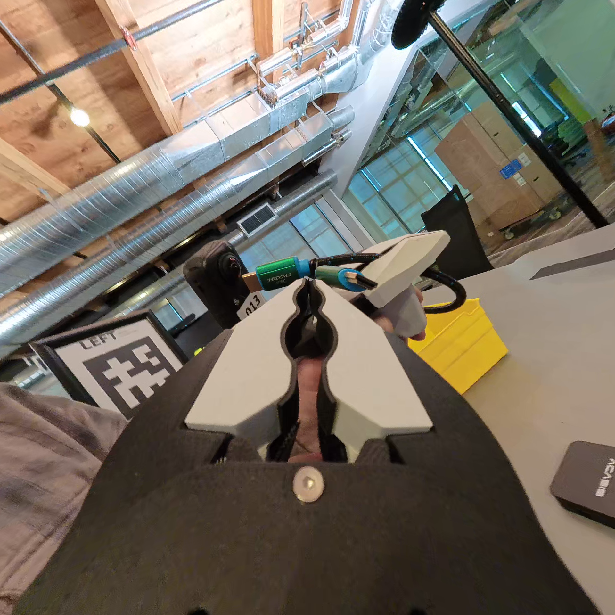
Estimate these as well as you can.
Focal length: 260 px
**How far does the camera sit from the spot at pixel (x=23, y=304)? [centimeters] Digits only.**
272.5

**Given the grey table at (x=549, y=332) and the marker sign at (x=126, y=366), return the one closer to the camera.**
grey table

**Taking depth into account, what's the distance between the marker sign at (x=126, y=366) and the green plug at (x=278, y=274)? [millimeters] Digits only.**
585

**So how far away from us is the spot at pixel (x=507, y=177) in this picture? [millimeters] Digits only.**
3070

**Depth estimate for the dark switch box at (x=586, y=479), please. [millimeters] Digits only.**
205

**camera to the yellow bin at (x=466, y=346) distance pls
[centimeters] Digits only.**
40.5

